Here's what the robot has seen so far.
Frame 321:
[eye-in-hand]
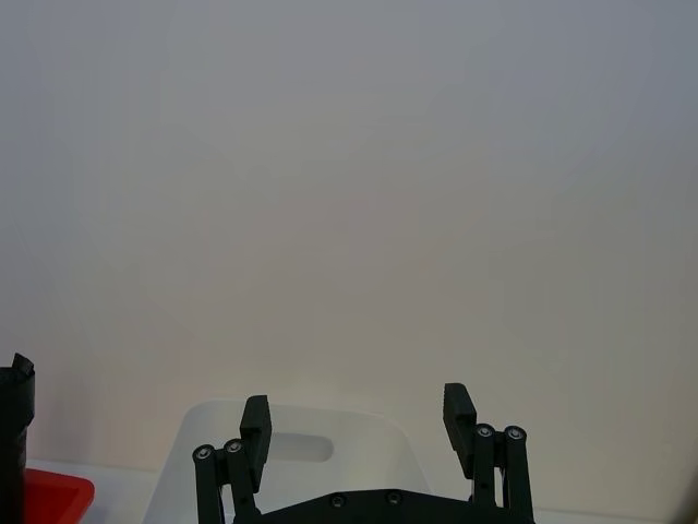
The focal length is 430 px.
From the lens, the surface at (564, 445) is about 46 cm away.
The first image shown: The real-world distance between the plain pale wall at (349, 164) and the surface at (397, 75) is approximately 8 cm.
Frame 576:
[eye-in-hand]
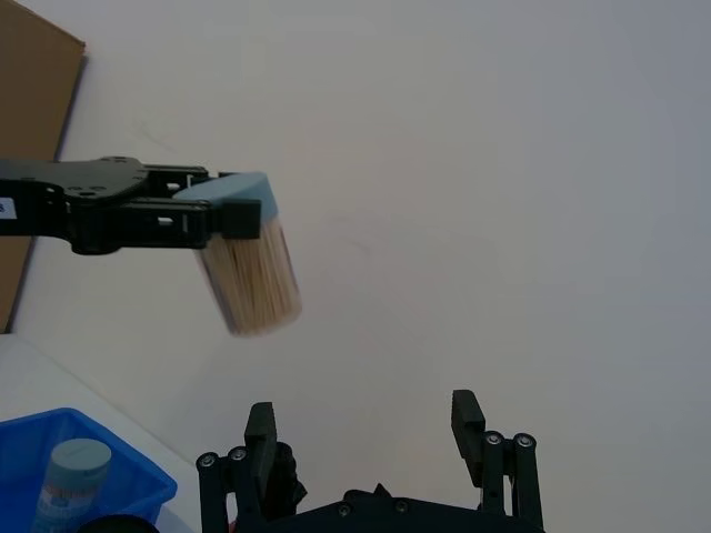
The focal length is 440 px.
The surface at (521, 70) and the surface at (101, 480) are 57 cm apart.
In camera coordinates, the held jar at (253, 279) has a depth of 23 cm.
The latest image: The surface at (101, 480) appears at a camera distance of 40 cm.
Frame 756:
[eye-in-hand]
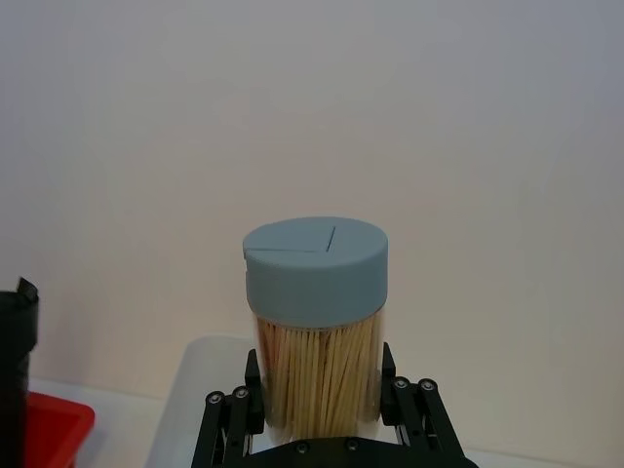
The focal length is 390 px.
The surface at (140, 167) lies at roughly 33 cm from the camera.
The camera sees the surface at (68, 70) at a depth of 30 cm.
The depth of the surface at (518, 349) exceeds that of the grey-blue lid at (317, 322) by 30 cm.
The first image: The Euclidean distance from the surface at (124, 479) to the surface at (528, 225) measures 46 cm.
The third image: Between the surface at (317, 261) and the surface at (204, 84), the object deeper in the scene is the surface at (204, 84).
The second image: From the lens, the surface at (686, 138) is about 37 cm away.
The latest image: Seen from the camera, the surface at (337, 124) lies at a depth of 32 cm.
